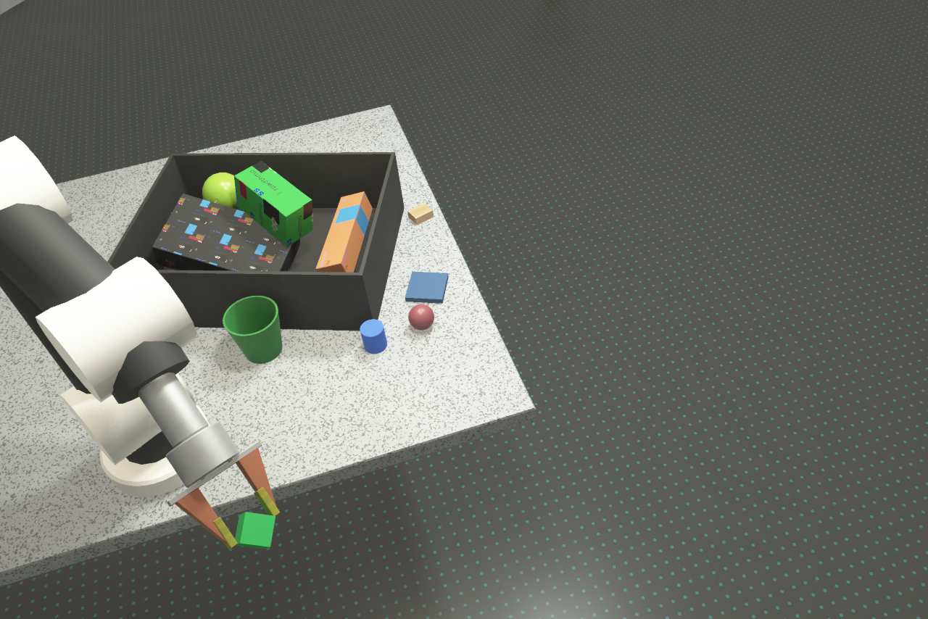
**Is the distance from the camera to the ball at (x=421, y=317) smaller than the distance from the camera to the block at (x=420, y=214)?**
yes

**Would the cube at (x=254, y=530) be farther from the viewpoint than the cup at (x=252, y=321)?**
no

**Camera distance of the spot at pixel (x=275, y=56)? Use cm.**
around 337 centimeters

**What's the camera depth reading for the spot at pixel (x=563, y=368)? Use cm.**
around 209 centimeters

